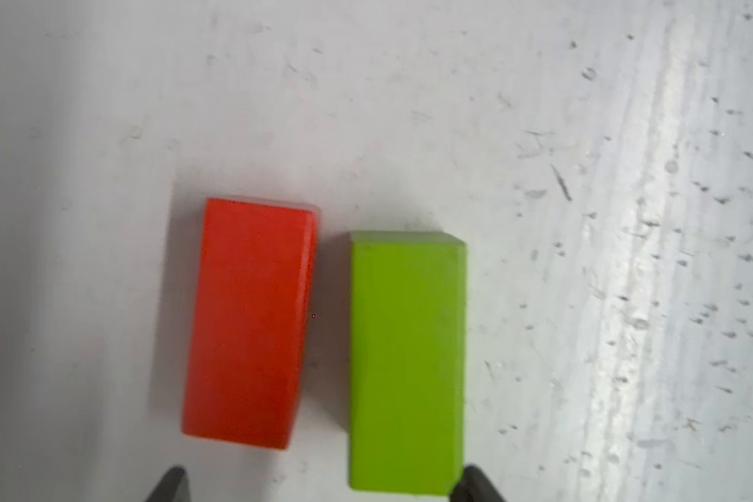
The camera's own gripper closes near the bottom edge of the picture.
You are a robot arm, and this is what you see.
Input: What side-to-side motion aligns the claw with the red block at pixel (247,324)?
Output: Left 19 mm
Input: For the green block at pixel (408,362), what's the left/right correction for the gripper?
Output: Right 22 mm
Input: What's the remaining forward stroke to the green block at pixel (408,362)?
Output: 37 mm
Input: How far is the red block at pixel (247,324) from where the picture was taken?
Output: 134 mm
